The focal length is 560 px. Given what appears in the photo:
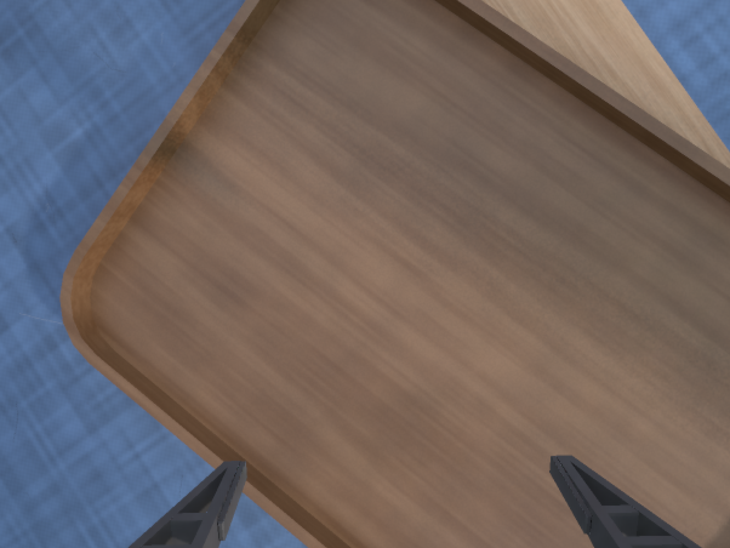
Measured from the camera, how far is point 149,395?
22.5cm

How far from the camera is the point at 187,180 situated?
233mm

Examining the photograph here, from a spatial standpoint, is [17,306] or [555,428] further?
[17,306]

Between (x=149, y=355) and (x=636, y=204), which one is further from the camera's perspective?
(x=149, y=355)

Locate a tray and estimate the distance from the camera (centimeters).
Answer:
(432,289), 21.7 centimeters

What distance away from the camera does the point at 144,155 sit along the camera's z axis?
22.2 cm

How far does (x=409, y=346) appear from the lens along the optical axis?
21.9cm

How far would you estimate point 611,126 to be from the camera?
207mm

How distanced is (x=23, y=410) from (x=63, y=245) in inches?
3.01

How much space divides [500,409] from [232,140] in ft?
0.500

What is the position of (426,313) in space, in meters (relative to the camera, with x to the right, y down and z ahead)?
(0.024, 0.015, 0.218)

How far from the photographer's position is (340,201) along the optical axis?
0.223 m

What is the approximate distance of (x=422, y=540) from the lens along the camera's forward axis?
0.218 m

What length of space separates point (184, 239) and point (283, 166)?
0.169ft

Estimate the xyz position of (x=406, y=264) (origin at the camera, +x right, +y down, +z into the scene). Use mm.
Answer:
(17, -4, 219)

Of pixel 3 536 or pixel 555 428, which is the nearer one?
pixel 555 428

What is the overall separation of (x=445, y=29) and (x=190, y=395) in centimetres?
18.0

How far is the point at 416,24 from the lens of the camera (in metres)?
0.218
